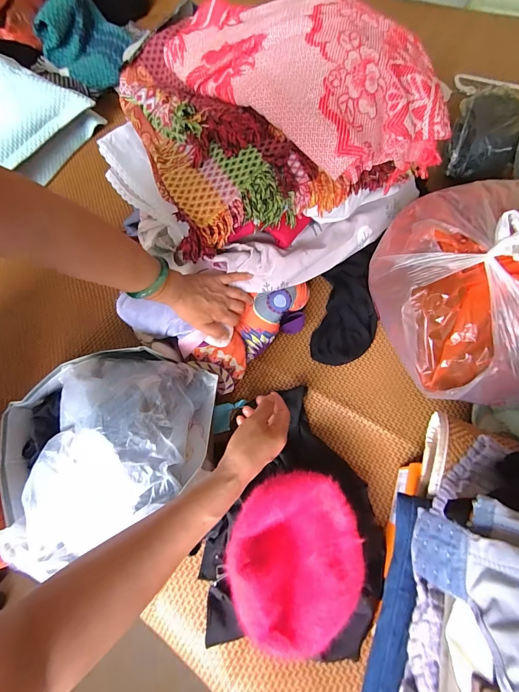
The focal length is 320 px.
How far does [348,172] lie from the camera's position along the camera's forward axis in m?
0.419

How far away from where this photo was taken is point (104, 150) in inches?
21.95

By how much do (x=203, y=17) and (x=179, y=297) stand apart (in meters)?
0.509

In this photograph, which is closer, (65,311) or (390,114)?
(390,114)

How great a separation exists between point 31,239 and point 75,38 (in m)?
1.187

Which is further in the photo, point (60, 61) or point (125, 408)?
point (60, 61)

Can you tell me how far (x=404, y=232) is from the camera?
1.629 feet

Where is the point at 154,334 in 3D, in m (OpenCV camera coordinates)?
(-0.188, -0.024, 0.583)

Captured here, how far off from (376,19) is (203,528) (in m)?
0.739

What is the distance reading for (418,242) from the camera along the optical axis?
46.4cm

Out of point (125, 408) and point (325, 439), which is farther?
point (325, 439)

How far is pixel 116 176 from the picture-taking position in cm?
56.8

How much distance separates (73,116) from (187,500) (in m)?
1.021

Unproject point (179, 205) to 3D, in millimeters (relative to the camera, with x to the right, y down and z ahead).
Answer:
(-118, -209, 463)

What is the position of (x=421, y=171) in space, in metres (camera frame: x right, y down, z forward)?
(0.285, -0.309, 0.552)

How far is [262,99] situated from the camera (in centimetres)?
42.1

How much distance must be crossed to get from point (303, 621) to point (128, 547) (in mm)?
246

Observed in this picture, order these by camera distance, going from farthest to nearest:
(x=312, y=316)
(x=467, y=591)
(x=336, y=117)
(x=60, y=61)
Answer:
(x=60, y=61)
(x=312, y=316)
(x=336, y=117)
(x=467, y=591)

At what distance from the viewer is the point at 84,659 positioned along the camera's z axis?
26.9cm

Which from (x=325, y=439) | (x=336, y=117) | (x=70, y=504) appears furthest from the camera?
(x=325, y=439)

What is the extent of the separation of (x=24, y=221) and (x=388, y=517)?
2.033 ft

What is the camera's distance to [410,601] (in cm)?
36.8

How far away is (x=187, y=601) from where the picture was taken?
0.495 meters
